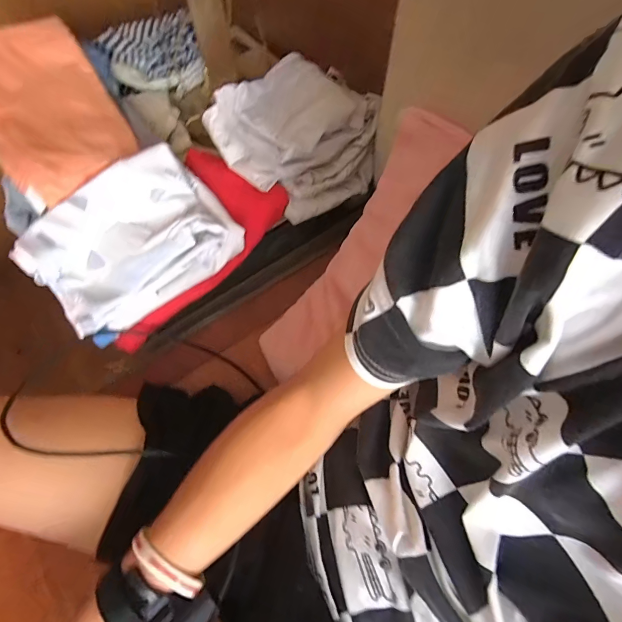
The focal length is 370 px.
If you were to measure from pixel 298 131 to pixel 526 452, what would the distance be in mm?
448

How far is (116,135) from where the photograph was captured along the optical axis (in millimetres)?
501

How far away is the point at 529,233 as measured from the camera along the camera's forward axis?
16.3cm

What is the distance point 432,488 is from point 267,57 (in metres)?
0.831

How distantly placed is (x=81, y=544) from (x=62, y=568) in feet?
0.596

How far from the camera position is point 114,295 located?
1.429 ft

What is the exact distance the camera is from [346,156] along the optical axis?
1.780 feet

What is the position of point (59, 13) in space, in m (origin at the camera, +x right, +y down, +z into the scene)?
(-0.631, -0.742, 0.932)

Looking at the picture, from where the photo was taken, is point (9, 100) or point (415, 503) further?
point (9, 100)

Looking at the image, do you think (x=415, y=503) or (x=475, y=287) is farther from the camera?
(x=415, y=503)

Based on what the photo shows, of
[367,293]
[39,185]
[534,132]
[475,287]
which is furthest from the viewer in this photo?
[39,185]

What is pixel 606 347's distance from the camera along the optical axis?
6.36 inches

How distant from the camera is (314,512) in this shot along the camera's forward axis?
0.321 metres

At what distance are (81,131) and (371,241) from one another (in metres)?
0.405

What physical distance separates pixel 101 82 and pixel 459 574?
72.2 centimetres

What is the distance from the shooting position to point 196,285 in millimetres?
486

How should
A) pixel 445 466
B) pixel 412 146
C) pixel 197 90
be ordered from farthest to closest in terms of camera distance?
pixel 197 90 → pixel 412 146 → pixel 445 466

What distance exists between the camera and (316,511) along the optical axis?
32.1 cm

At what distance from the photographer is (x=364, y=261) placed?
0.459 meters

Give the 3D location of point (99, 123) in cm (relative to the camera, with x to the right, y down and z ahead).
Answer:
(-28.6, -25.2, 50.0)

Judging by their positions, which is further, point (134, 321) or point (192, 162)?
point (192, 162)

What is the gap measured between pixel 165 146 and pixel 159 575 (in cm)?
46.6

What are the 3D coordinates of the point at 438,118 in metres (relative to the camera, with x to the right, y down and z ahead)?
(0.124, -0.187, 0.378)
